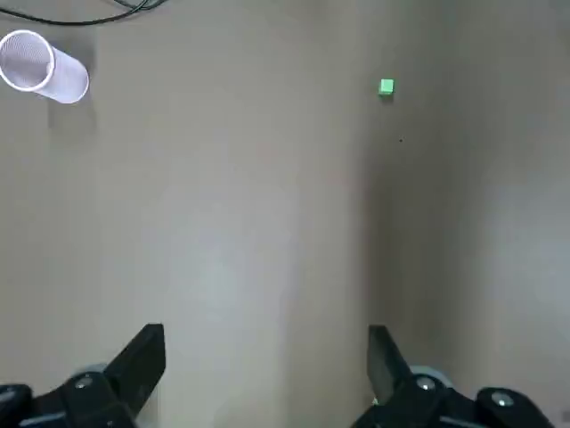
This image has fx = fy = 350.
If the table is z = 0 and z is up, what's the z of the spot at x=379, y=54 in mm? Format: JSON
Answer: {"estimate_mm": 0}
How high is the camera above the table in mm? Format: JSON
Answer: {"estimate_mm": 626}
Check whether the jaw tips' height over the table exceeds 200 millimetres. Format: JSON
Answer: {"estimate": true}
